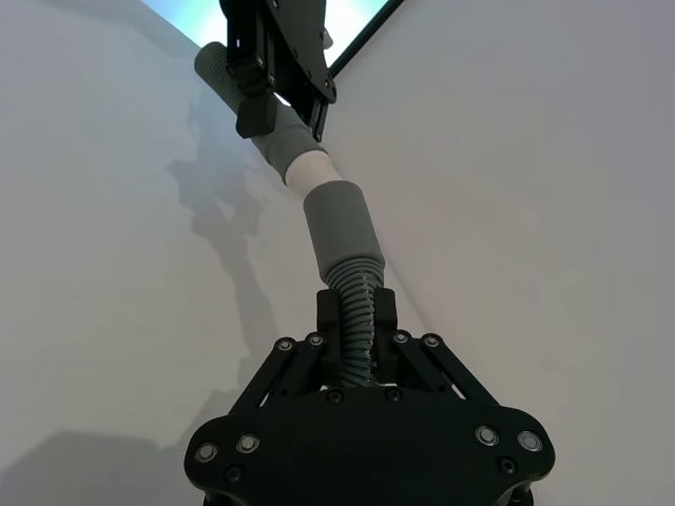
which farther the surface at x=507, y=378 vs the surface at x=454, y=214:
the surface at x=454, y=214
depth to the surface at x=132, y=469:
191 mm
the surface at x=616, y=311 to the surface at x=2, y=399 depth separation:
283 mm
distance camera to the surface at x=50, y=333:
209 mm
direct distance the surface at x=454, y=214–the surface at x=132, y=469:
548 mm
